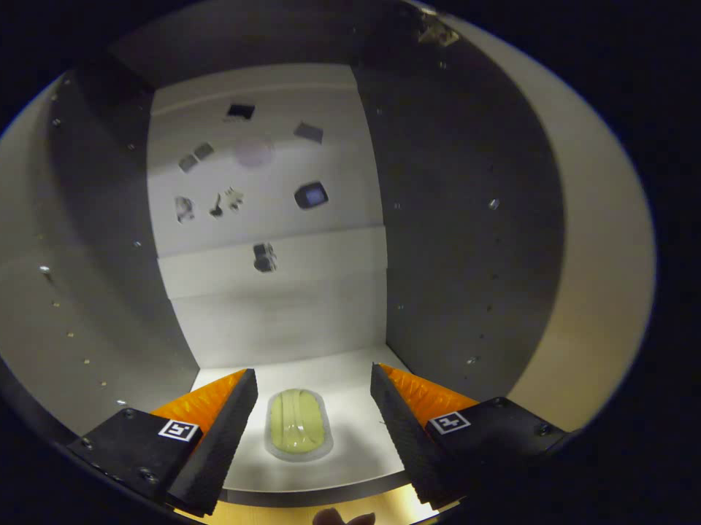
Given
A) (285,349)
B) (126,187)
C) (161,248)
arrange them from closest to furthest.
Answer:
1. (126,187)
2. (161,248)
3. (285,349)

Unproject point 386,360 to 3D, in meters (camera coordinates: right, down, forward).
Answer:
(0.062, 0.175, 0.347)

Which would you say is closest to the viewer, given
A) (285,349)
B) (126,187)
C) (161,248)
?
(126,187)

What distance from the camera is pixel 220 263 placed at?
293mm

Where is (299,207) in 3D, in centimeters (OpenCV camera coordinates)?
(-6.7, -8.7, 31.5)

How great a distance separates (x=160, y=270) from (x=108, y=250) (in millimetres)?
118

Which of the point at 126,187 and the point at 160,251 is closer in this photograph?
the point at 126,187

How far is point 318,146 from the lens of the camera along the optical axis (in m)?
0.306

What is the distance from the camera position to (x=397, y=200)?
30.1 cm

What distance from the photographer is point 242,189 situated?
28.7 cm

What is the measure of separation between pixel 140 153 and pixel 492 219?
1.413 feet

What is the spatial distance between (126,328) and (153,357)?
0.210 ft

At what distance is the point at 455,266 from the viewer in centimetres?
22.0

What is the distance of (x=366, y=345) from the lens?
39.0cm

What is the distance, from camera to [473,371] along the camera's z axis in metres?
0.193

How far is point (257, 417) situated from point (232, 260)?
245mm

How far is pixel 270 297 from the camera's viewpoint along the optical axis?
323 millimetres

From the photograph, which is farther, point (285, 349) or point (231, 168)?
point (285, 349)

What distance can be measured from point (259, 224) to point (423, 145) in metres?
0.234

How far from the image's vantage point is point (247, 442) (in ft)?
0.582

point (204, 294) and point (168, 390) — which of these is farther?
point (204, 294)

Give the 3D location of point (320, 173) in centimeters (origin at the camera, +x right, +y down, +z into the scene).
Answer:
(-3.8, -14.4, 31.5)

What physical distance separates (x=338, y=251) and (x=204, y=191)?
21.5cm
